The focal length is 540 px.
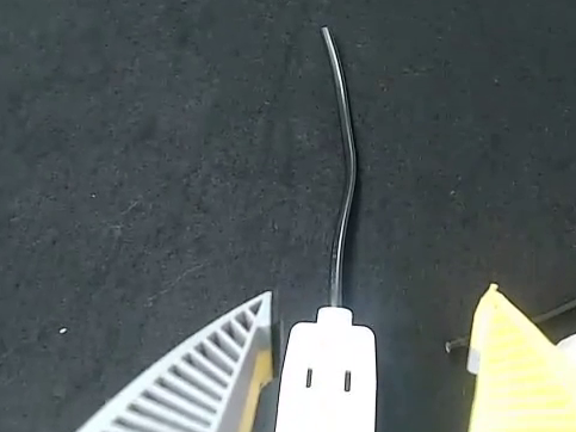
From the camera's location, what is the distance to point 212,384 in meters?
0.094

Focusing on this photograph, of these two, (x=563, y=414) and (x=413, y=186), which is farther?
(x=413, y=186)

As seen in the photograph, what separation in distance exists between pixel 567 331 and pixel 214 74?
0.171 m

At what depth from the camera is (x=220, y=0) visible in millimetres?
255

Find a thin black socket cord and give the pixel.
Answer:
(351, 171)

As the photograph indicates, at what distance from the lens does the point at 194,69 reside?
239 mm

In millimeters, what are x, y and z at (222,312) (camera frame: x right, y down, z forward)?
(-23, 34, 194)

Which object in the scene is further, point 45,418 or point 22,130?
point 22,130

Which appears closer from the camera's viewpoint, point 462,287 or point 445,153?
point 462,287

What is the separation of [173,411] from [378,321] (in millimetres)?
113

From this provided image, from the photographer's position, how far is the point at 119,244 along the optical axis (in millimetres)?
208

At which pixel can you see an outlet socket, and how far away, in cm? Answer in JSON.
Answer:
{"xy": [323, 415], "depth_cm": 16.1}

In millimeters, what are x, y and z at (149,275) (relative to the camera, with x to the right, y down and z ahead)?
(-51, 22, 202)

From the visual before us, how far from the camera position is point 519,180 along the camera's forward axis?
0.683 ft

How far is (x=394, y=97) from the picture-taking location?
0.745 ft

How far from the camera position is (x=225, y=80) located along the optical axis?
0.236 m

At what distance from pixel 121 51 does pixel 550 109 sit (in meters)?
0.187

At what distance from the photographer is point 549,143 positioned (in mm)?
214

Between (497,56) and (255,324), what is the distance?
0.182m
